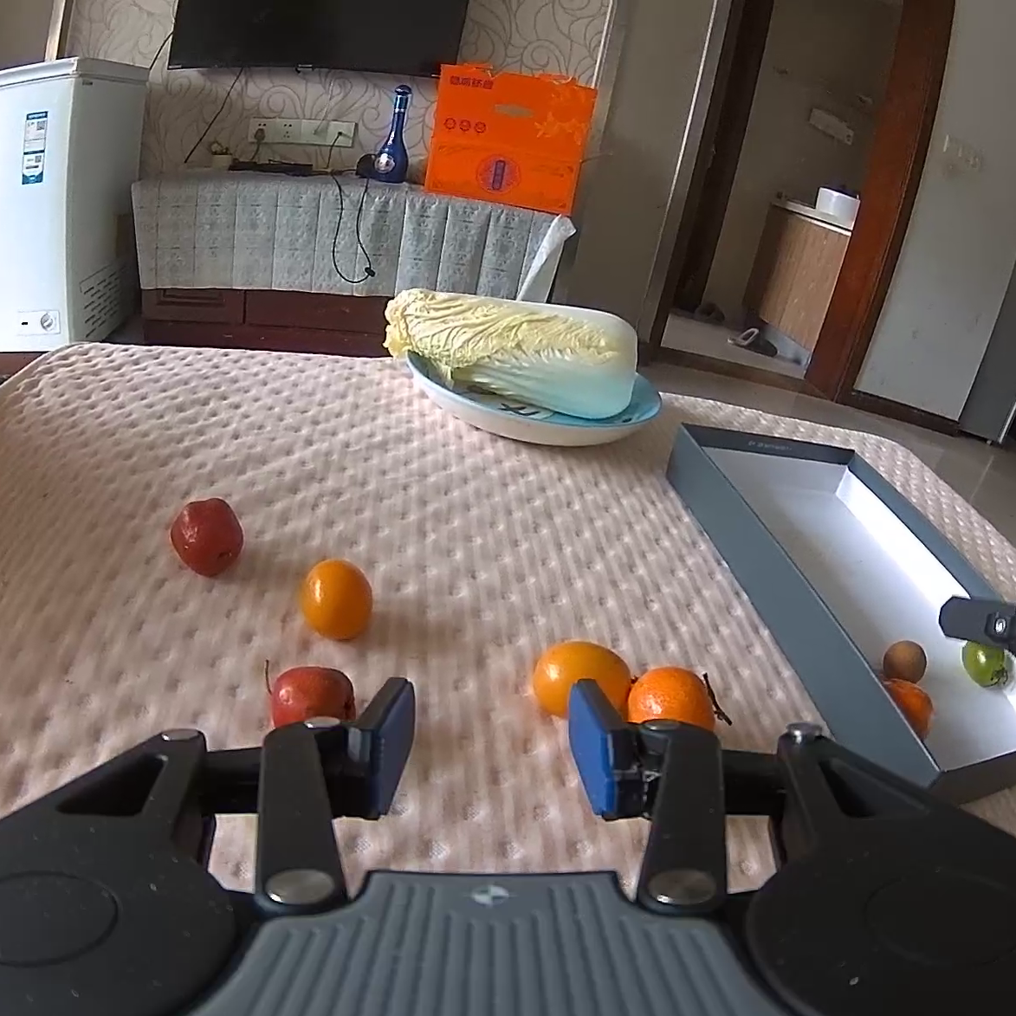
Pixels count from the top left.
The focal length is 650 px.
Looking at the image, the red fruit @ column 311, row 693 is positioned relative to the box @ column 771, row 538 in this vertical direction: down.
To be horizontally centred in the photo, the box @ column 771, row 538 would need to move left.
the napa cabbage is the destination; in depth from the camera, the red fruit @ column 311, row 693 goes farther
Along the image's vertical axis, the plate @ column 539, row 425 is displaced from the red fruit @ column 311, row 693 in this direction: up.
